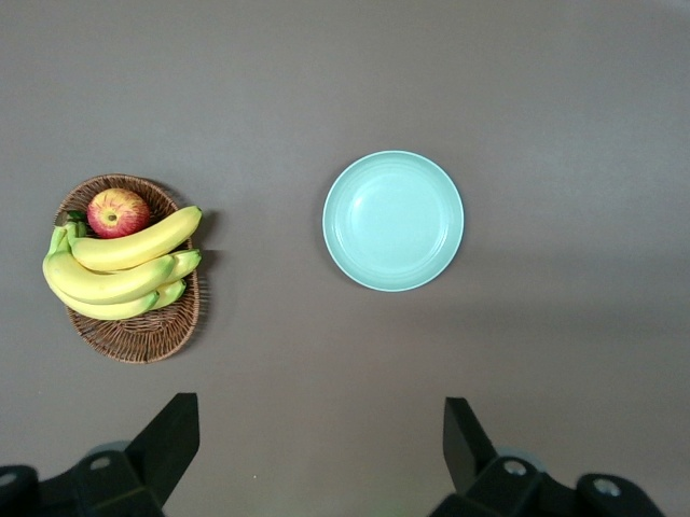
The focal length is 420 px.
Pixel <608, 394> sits 64.4 cm from the camera.
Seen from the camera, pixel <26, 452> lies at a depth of 68.2 cm.
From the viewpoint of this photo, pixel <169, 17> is 58.0 cm away.
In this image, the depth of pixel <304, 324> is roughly 64.0 cm.
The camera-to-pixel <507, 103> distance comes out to 58.6 cm.
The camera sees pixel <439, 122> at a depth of 59.2 cm.
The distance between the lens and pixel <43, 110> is 60.2 cm.
